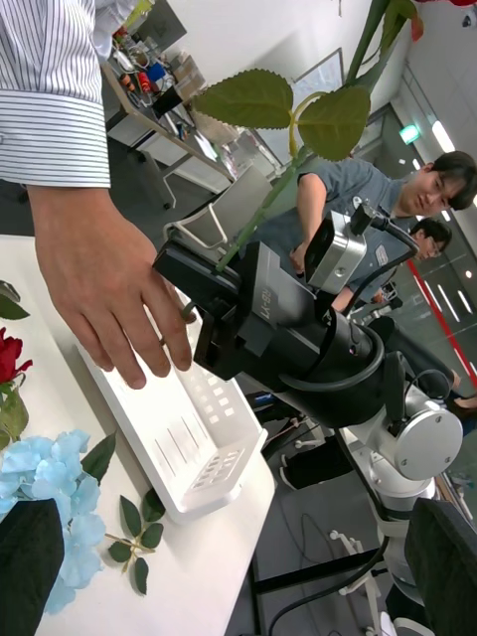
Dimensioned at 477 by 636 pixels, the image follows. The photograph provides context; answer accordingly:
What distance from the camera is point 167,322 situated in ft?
0.936

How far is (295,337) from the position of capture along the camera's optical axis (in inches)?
10.60

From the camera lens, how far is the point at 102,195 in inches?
10.83

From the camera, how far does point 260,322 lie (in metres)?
0.240

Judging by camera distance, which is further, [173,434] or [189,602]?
[173,434]

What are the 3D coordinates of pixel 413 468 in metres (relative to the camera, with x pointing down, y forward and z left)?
(0.123, 0.316, -0.145)

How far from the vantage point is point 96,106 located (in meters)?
0.266

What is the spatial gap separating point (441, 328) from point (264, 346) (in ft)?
17.781

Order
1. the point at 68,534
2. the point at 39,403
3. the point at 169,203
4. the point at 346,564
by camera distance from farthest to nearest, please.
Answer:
the point at 169,203 > the point at 346,564 > the point at 39,403 > the point at 68,534

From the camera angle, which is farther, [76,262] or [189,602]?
[189,602]

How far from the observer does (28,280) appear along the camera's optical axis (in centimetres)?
61.7

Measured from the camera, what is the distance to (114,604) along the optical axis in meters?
0.479

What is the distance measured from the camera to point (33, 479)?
1.284 ft

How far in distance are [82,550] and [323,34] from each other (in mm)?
3667

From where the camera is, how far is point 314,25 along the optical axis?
2856 millimetres

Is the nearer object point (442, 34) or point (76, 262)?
point (76, 262)

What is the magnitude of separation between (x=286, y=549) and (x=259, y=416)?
1.565 meters

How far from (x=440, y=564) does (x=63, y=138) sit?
0.287 meters

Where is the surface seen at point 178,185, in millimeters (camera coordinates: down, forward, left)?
(-1306, 3820, 569)

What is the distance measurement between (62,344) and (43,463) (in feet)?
0.839

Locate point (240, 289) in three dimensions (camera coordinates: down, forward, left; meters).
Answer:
(-0.020, 0.271, -0.003)

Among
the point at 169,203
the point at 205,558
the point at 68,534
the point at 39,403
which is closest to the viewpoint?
the point at 68,534

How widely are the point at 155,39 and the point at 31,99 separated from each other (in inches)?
93.66
